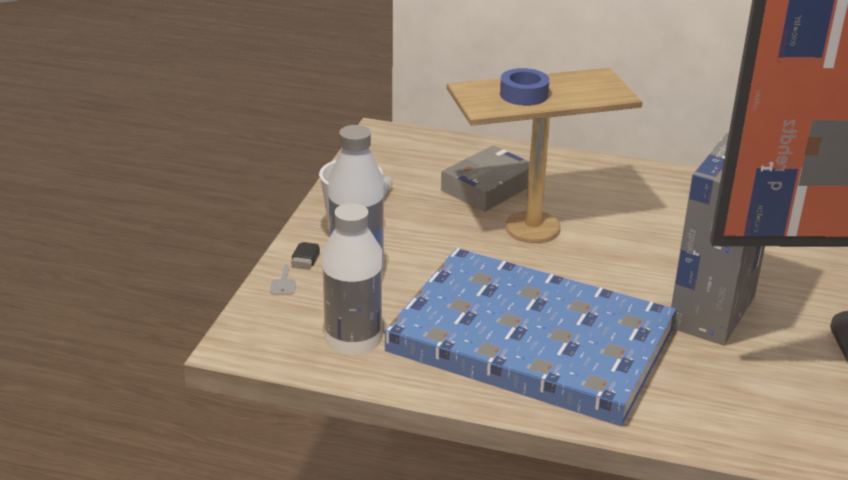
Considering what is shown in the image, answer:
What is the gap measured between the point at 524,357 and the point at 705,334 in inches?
7.58

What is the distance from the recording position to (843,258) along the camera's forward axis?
1.280 meters

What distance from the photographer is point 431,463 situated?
1967 millimetres

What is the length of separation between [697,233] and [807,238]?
0.348ft

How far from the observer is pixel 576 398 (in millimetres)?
1051

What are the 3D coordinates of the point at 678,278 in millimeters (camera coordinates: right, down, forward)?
(242, 37, 1136)

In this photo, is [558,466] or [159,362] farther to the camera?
[159,362]

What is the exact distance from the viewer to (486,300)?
1.158 meters

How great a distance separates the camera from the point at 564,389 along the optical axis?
1052mm

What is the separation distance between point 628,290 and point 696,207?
160 millimetres

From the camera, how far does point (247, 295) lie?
120.1 cm

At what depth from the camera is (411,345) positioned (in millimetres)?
1109

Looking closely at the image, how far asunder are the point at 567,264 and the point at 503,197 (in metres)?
0.141

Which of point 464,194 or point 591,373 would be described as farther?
point 464,194

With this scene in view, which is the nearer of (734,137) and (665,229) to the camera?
(734,137)

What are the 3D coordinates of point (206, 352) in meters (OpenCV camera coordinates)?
(-0.205, 0.106, 1.121)

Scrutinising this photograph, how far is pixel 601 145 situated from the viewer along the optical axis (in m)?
1.656
